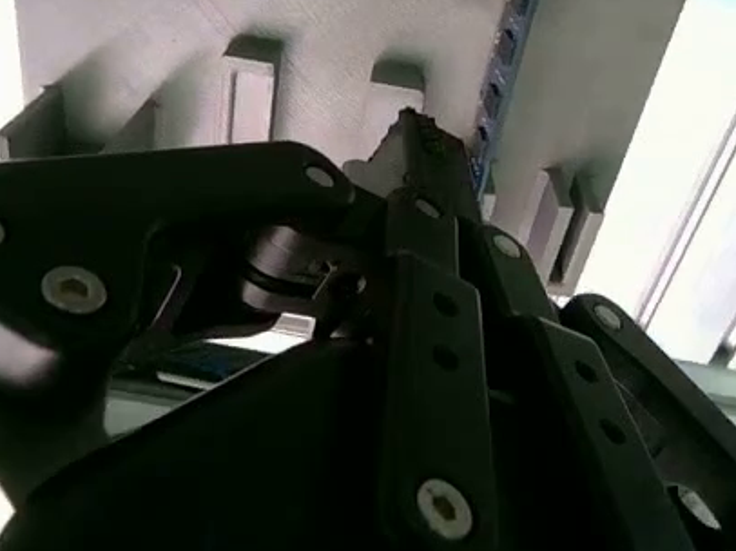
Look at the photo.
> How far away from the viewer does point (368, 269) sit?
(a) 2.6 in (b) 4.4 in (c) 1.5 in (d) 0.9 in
(b)
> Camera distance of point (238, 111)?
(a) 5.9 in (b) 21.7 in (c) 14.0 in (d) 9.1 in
(d)
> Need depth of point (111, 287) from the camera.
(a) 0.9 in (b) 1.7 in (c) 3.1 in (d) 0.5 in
(c)
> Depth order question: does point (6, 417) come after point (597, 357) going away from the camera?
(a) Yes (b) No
(b)
